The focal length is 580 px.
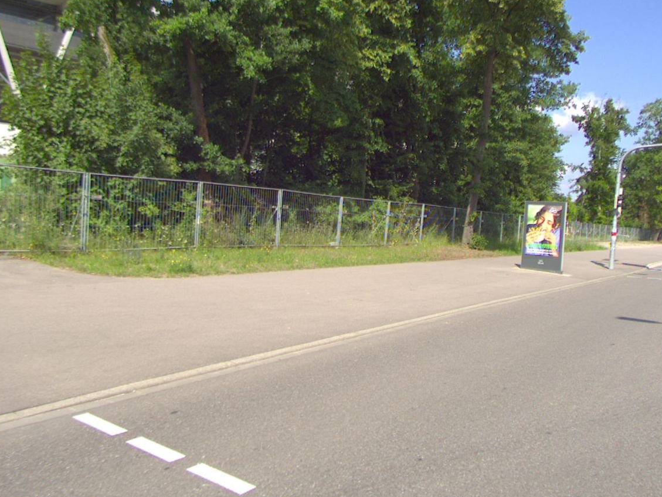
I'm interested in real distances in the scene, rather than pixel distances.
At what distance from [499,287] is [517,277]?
10.7 feet

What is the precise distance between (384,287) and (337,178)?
15028 millimetres

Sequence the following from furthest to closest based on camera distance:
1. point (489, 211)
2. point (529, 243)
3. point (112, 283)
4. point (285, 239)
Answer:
point (489, 211) → point (529, 243) → point (285, 239) → point (112, 283)

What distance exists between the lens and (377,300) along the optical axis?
10763 mm

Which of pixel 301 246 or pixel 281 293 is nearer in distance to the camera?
pixel 281 293

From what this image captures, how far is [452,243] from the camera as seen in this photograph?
92.3 ft

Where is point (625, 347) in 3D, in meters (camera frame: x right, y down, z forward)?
(3.88, 1.25, 7.85)

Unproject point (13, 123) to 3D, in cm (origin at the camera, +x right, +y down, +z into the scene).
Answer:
(-885, -334, 1580)

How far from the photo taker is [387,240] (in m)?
24.7

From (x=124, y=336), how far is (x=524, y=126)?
41.4 m

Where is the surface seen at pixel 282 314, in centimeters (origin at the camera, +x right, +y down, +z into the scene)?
(-73, 95, 872)

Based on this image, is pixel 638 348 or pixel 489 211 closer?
pixel 638 348

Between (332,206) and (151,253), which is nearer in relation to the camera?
(151,253)

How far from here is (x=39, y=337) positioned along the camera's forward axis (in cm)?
642

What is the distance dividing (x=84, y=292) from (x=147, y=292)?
3.29 ft

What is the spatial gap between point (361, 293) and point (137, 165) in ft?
26.6

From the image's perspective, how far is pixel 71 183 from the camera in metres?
15.2

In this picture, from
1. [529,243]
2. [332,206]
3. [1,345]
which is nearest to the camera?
[1,345]

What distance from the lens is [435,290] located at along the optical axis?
42.0 ft

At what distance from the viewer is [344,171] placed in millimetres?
27224

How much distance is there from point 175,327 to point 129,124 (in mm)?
12298

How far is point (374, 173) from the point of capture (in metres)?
28.6

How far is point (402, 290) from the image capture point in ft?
40.6
